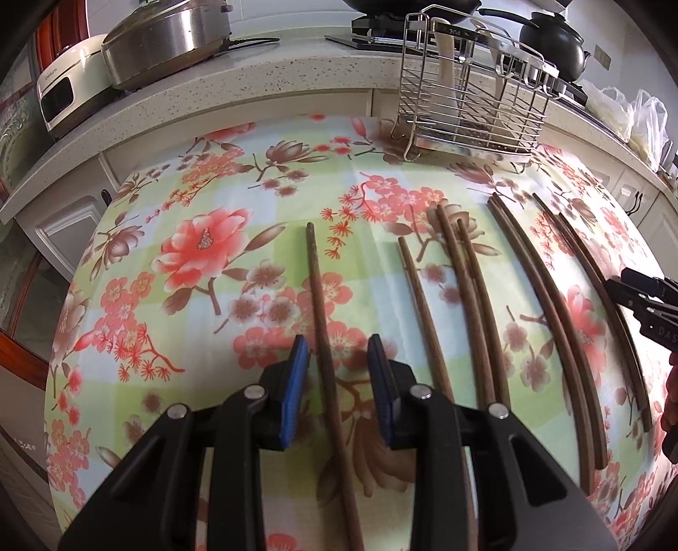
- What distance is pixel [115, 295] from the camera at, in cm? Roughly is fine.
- About 15 cm.
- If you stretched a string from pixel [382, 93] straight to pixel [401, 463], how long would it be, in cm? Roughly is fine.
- They're about 33 cm apart.
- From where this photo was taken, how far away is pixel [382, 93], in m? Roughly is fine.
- 0.24 m or so.
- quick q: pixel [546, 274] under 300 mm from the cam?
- Yes
